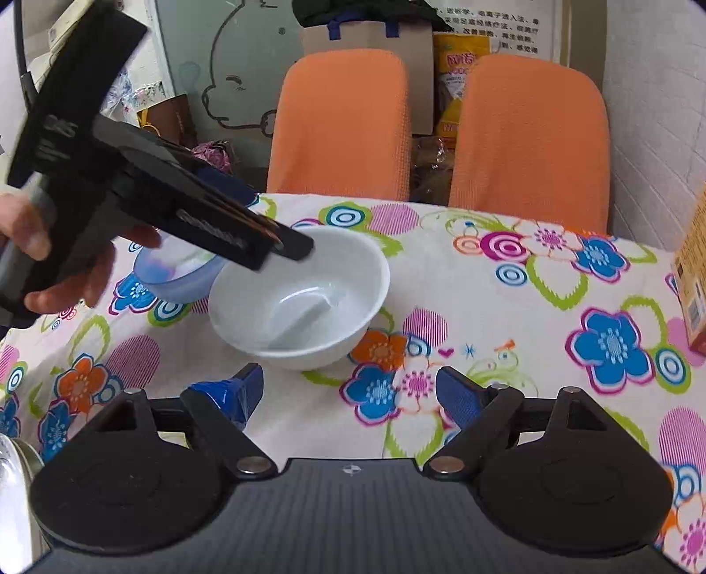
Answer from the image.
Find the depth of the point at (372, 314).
It's about 17.7 centimeters away.

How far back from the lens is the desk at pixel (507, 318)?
I'd estimate 22.5 centimeters.

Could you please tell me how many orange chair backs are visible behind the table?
Two chair backs.

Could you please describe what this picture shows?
A white bowl is held by a black gripping tool above a table with a colourful floral cover, with another black gripper in the foreground and orange chairs behind the table.

